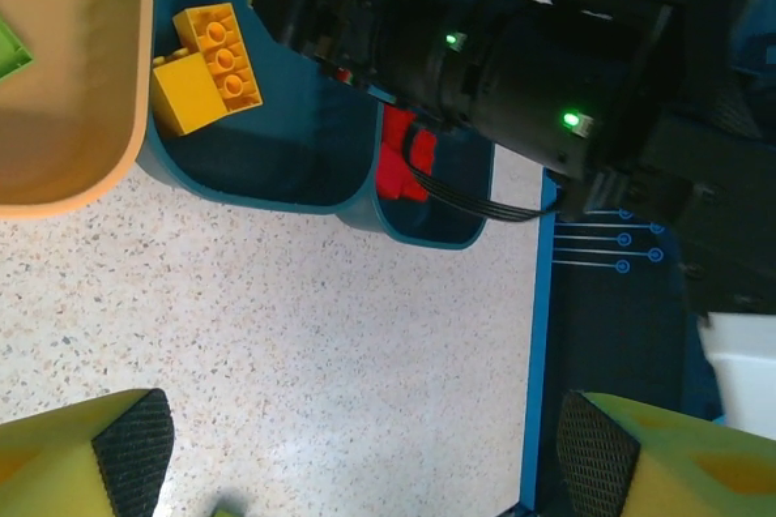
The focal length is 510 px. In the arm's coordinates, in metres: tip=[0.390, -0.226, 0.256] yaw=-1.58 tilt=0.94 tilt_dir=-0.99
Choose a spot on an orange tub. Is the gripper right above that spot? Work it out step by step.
Orange tub: pixel (71, 186)
Spot straight below the gripper: (9, 294)
Error right in the picture ≈ 0.012 m
Error up in the picture ≈ 0.053 m
Picture right, in the arm's axes = (cos(yaw), sin(yaw)) = (cos(-1.58), sin(-1.58)) = (-0.009, -1.000)
Picture up, in the arm's axes = (-sin(yaw), cos(yaw)) = (1.000, -0.009)
Move = error right · picture right + error up · picture up = 0.012 · (-0.009, -1.000) + 0.053 · (1.000, -0.009) = (0.053, -0.012) m
Goal = tip + move = (0.390, -0.226) + (0.053, -0.012) = (0.443, -0.238) m
Distance to move = √(0.053² + (-0.012)²) = 0.054 m
Lined up (within 0.02 m)? 0.054 ≥ 0.02, so no
